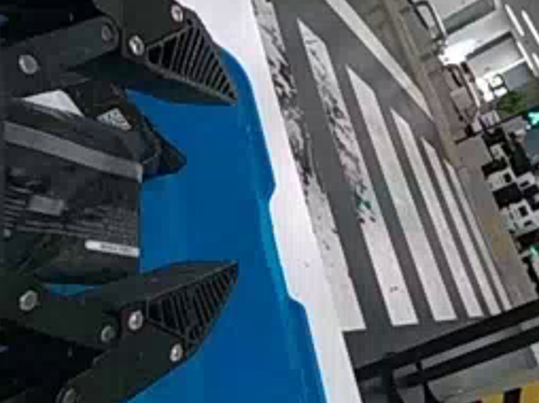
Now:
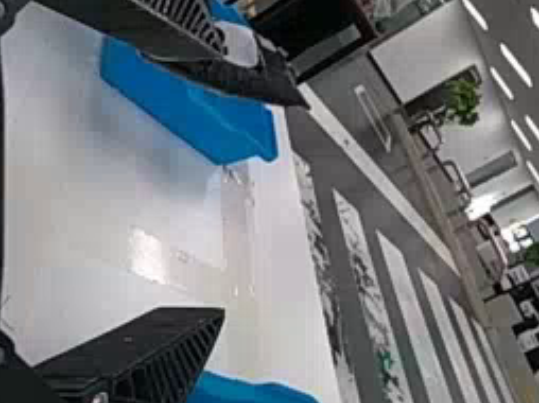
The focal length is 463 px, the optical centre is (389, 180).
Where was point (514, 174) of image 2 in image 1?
[492, 20]
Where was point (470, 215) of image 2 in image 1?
[444, 61]
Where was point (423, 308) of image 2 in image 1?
[395, 144]
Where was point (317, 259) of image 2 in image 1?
[282, 86]
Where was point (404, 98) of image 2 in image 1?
out of view
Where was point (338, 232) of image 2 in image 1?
[304, 62]
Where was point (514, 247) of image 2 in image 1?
[488, 96]
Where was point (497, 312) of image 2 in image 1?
[468, 153]
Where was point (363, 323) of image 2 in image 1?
[334, 151]
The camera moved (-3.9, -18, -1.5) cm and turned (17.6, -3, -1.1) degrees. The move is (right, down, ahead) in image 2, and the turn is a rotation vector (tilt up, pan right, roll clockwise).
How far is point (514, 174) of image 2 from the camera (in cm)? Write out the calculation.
In image 1: (492, 20)
Lens distortion: small
With the camera's turn undone = (492, 20) rotated by (-17.6, 3, 1.1) degrees = (513, 169)
Disparity in y = 169 - 174 = -5 px, too small to triangulate
Depth by eye: about 808.5 cm
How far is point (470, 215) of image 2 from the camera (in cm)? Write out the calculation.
In image 1: (444, 61)
Lens distortion: small
With the camera's turn undone = (444, 61) rotated by (-17.6, 3, 1.1) degrees = (468, 207)
Disparity in y = 207 - 215 = -8 px, too small to triangulate
Depth by eye: about 811.5 cm
